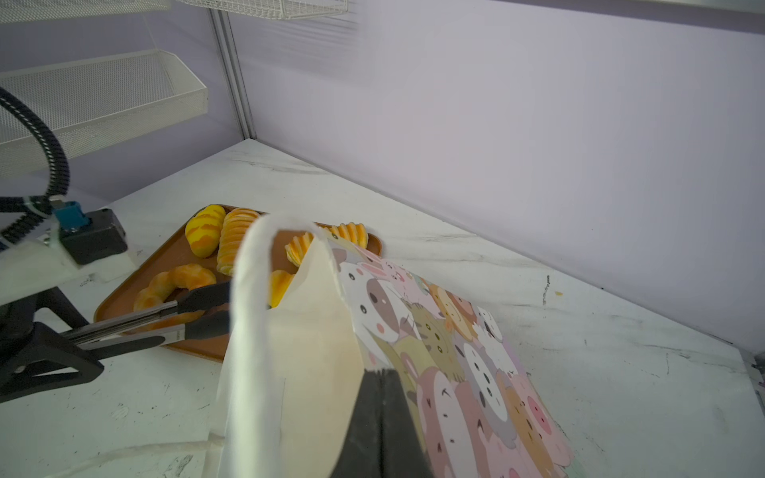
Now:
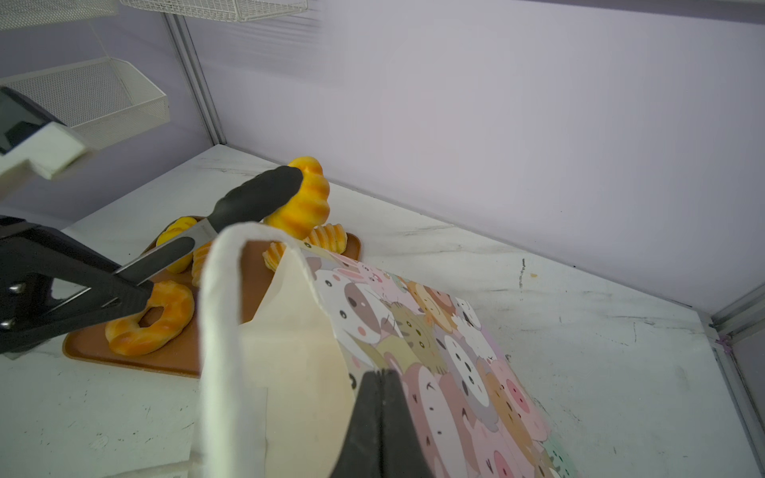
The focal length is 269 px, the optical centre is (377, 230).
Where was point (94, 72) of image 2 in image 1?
[142, 62]
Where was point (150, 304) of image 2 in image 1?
[176, 284]
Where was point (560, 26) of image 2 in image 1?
[606, 37]
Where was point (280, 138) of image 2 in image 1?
[308, 136]
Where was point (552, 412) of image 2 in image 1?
[573, 438]
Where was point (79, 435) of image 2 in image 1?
[102, 403]
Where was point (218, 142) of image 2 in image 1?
[248, 137]
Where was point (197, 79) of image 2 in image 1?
[235, 75]
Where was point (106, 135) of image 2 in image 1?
[149, 121]
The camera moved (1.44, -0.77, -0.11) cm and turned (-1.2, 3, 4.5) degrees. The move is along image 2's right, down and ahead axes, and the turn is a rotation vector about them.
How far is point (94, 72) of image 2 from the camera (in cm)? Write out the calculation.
Match in image 1: (142, 62)
Lens distortion: small, but non-square pixels can throw off triangulation
Depth ≈ 51.2 cm
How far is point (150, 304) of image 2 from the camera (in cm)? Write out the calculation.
Match in image 1: (176, 284)
Lens distortion: small
Without the rotation = (176, 284) rotated by (1.2, -3, -4.5) degrees = (159, 297)
Disparity in x = 159 - 150 = 9 px, too small to triangulate
Depth ≈ 40.0 cm
